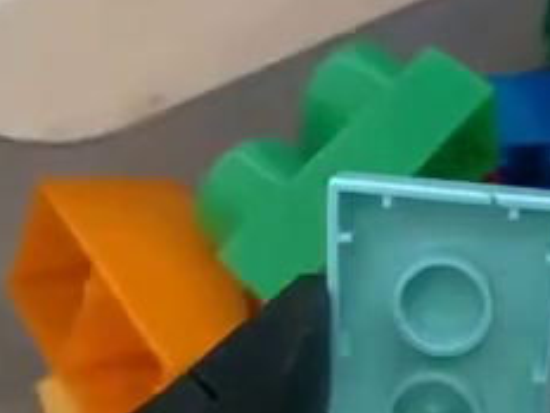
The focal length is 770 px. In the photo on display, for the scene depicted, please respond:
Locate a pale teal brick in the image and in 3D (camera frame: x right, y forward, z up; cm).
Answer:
(442, 371), at (2.2, 10.1, -2.2)

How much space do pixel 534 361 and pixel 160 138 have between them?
16.5 centimetres

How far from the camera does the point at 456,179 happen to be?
163 mm

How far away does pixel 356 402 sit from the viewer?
0.339 feet

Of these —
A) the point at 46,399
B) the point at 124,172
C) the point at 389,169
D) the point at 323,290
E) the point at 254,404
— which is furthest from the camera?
the point at 124,172

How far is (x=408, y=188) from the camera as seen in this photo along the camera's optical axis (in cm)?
9.7

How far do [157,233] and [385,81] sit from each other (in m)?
0.061

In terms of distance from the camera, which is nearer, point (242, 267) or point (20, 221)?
point (242, 267)

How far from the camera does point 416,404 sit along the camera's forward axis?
0.102m

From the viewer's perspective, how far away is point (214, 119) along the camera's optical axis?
0.240 meters

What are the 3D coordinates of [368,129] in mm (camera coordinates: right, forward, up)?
(20, 159, 16)

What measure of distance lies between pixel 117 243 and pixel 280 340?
0.311 ft

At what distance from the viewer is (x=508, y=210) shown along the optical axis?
97 mm

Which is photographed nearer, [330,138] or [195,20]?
[330,138]

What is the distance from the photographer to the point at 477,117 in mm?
157

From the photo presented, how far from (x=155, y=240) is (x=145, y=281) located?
0.039 feet

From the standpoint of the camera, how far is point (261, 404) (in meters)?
0.069

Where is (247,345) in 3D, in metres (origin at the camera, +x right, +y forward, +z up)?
(-0.003, 0.083, -0.015)
